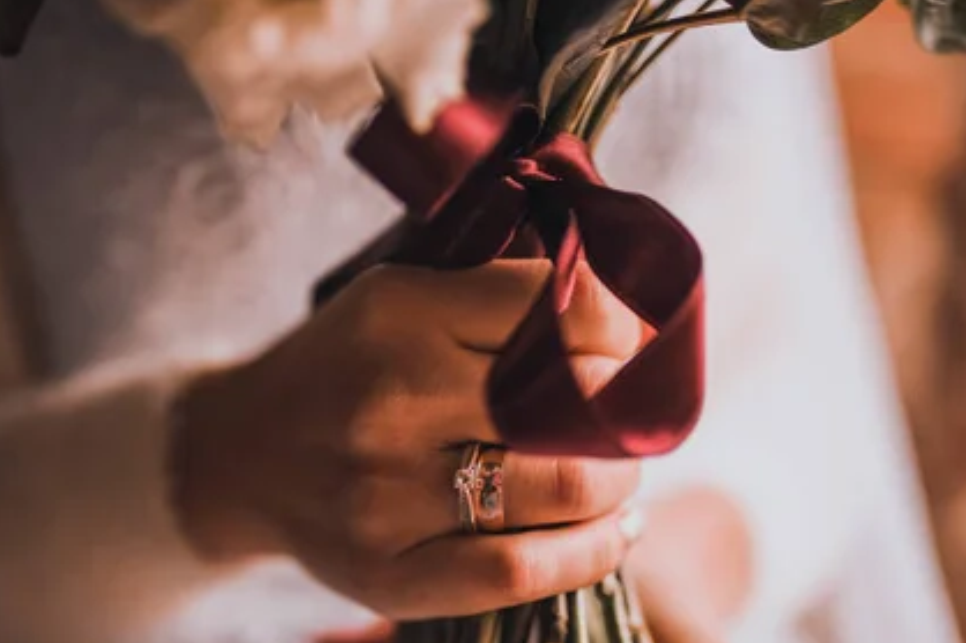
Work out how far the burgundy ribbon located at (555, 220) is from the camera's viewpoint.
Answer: 46.2 centimetres
